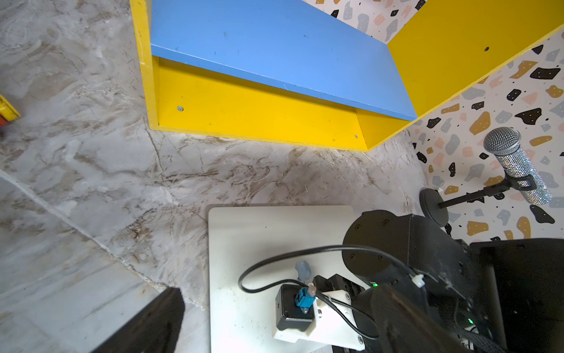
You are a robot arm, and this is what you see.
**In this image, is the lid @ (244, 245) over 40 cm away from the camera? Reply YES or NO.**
NO

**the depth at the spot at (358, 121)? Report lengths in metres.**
The depth is 0.559 m.

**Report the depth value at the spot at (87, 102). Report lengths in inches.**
It's roughly 11.1 in from the lens.

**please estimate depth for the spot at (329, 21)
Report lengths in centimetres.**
38.2 cm, roughly.

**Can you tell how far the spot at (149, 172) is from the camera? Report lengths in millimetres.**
Approximately 289 mm.

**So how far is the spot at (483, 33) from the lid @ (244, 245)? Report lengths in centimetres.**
Approximately 51.5 cm.

